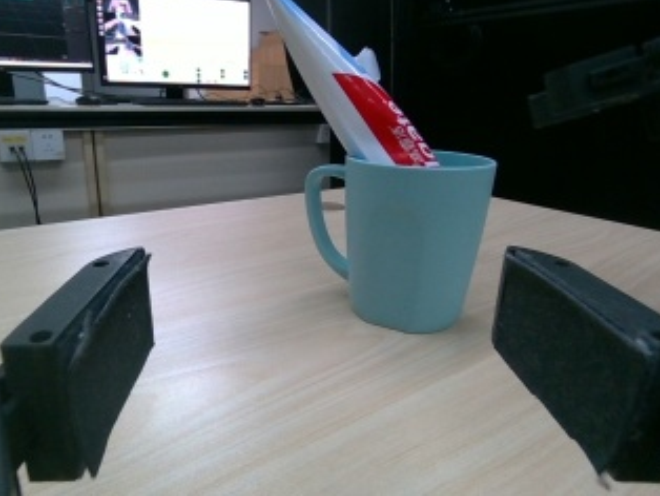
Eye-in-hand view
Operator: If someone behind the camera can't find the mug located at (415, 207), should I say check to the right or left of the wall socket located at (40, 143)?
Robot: right
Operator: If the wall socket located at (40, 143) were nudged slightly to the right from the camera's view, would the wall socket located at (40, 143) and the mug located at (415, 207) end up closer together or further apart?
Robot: closer together
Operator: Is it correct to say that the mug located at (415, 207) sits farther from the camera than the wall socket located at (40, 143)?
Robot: no
